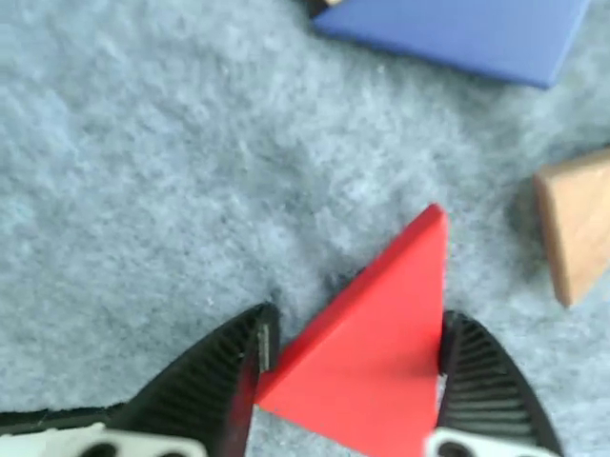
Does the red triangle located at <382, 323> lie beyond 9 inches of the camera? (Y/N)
N

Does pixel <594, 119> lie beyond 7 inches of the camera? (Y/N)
N

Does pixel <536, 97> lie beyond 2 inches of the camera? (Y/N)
Y

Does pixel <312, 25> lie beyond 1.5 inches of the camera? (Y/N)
Y

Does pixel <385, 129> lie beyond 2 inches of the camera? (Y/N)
Y

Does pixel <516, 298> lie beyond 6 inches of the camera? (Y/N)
N

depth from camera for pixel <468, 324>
4.4 inches

